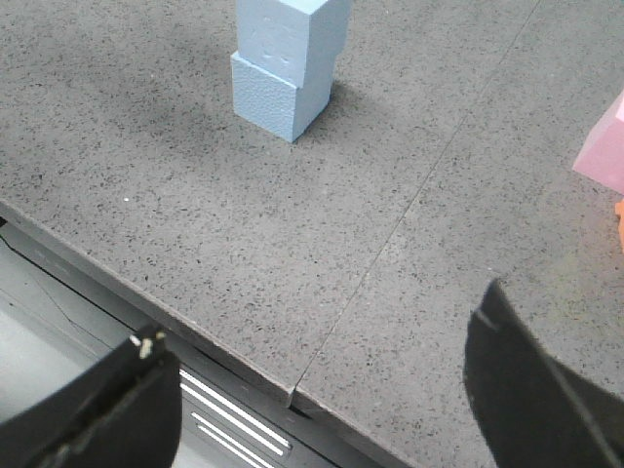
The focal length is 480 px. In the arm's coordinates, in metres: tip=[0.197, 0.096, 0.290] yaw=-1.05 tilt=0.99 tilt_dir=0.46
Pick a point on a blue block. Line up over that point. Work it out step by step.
Blue block: pixel (283, 107)
Spot straight below the gripper: below the image
Offset right in the image ~ -0.012 m
Offset up in the image ~ 0.251 m
Image right, in the arm's axes = (cos(yaw), sin(yaw)) = (cos(-1.05), sin(-1.05)) = (0.498, -0.867)
Image up, in the arm's axes = (-sin(yaw), cos(yaw)) = (0.867, 0.498)
Move = offset right * image right + offset up * image up = -0.012 * (0.498, -0.867) + 0.251 * (0.867, 0.498) = (0.212, 0.135) m
Target = tip + move = (0.197, 0.096) + (0.212, 0.135) = (0.409, 0.231) m
Length of the move = sqrt(0.212**2 + 0.135**2) = 0.251 m
Lined up before the move (within 0.02 m)? 0.251 >= 0.02, so no
